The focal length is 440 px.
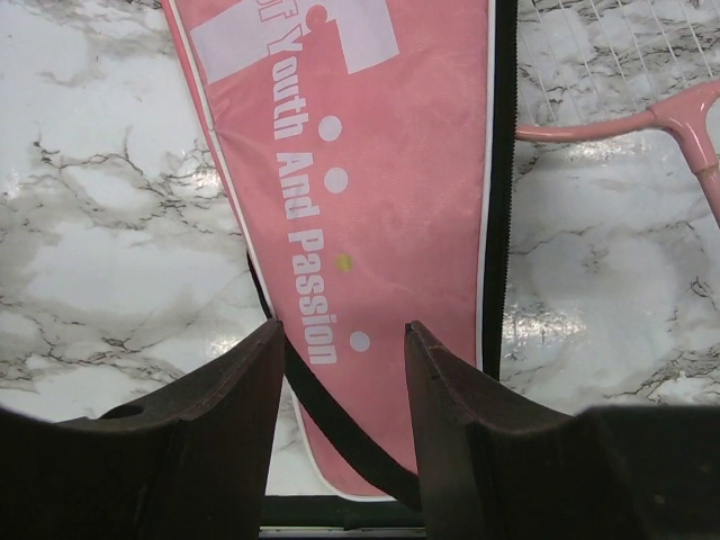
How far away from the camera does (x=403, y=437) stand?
22.2cm

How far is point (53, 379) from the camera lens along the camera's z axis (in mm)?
270

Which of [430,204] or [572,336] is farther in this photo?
[572,336]

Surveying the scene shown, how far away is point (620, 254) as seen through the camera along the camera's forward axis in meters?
0.244

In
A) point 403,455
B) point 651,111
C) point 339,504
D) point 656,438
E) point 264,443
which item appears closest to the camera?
point 656,438

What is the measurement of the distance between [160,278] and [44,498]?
23.4 cm

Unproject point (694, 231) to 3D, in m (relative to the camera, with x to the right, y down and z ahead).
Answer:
(0.183, -0.024, 0.240)

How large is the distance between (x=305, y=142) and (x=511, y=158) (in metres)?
0.099

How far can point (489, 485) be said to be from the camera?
56mm

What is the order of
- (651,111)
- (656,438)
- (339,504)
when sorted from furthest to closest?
(339,504) > (651,111) > (656,438)

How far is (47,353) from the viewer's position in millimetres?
268

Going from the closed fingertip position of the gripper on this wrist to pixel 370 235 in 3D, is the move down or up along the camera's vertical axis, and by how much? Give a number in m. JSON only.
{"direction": "up", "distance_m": 0.038}

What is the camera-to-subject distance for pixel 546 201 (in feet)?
0.795

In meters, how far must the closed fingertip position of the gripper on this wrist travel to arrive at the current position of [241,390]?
0.057

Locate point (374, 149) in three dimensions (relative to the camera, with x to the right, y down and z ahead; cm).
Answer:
(0.5, -6.0, 21.1)

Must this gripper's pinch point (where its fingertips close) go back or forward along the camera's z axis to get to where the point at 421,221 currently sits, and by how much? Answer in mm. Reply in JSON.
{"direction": "forward", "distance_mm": 62}

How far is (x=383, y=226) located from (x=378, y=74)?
0.237ft

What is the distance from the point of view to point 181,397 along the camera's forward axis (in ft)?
0.275

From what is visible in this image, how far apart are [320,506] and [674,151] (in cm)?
29.0

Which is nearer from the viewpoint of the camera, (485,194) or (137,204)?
(485,194)

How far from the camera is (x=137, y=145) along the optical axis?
0.817 feet

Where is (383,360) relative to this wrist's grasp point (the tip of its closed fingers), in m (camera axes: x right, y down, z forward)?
(0.016, 0.024, 0.071)

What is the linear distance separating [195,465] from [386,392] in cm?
15.7

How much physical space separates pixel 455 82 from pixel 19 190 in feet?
0.830

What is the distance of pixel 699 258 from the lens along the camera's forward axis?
0.242m

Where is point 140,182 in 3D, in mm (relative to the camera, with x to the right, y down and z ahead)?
(-128, -53, 252)

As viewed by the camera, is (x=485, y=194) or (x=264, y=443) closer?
(x=264, y=443)
